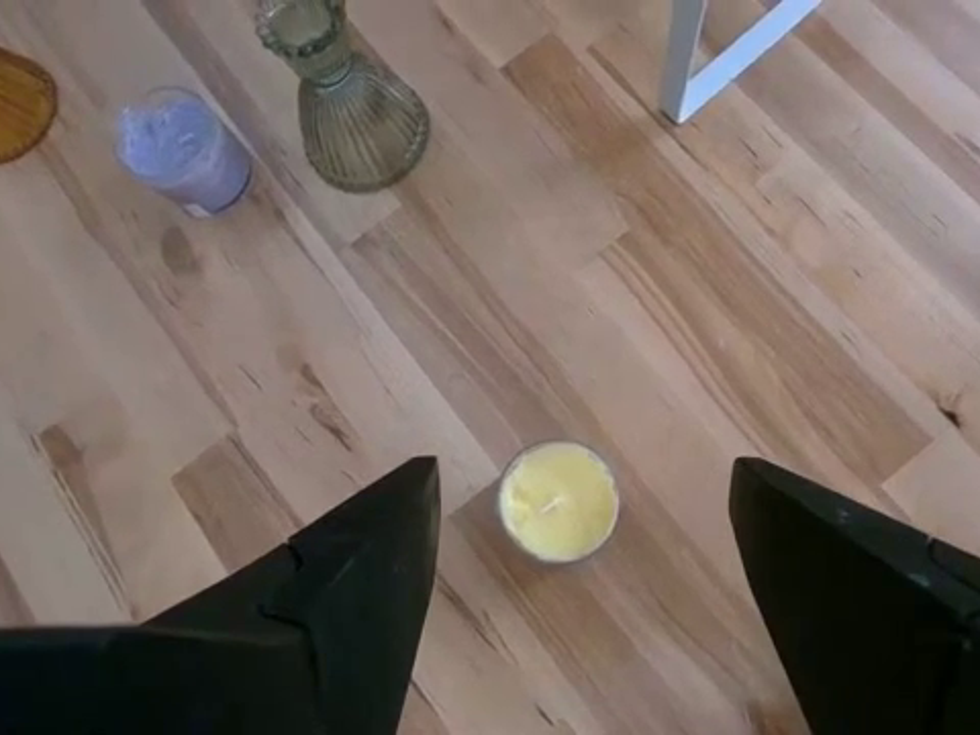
How wide is the yellow candle where the fingers would close on it? [cm]
5.0 centimeters
Which one's further back, the yellow candle or the white stand?
the white stand
